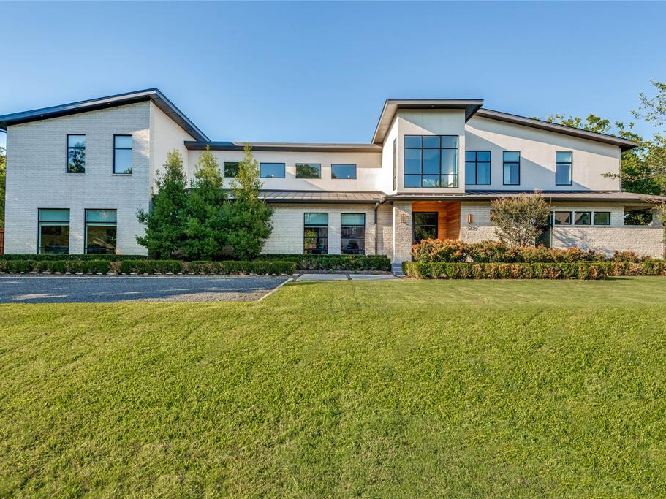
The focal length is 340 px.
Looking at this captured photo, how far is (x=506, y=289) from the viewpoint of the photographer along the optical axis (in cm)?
917

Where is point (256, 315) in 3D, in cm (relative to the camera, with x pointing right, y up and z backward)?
(-126, -109, -566)

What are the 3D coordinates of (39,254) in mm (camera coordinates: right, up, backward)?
(-13130, -222, -15483)

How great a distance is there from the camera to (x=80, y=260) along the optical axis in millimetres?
13675

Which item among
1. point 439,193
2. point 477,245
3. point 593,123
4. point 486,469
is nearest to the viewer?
point 486,469

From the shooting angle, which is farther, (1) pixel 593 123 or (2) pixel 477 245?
(1) pixel 593 123

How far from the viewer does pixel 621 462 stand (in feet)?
9.51

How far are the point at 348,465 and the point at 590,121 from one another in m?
35.0

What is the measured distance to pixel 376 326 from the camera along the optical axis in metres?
5.17

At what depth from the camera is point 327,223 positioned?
56.3 ft

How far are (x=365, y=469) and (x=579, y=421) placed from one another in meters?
2.21

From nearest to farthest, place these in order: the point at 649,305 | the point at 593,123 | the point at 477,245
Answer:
the point at 649,305 < the point at 477,245 < the point at 593,123

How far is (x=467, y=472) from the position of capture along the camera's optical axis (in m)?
2.83

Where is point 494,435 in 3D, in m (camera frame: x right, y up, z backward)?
(1.51, -1.73, -3.21)

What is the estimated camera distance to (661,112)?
9.33 m

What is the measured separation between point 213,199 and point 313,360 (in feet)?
39.1

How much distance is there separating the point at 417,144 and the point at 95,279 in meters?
13.8

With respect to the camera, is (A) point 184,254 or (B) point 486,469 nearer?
(B) point 486,469

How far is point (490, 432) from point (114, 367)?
163 inches

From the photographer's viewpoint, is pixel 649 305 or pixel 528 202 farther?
pixel 528 202

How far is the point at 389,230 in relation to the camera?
676 inches

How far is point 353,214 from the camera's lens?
680 inches

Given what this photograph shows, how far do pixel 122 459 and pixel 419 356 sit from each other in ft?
10.6
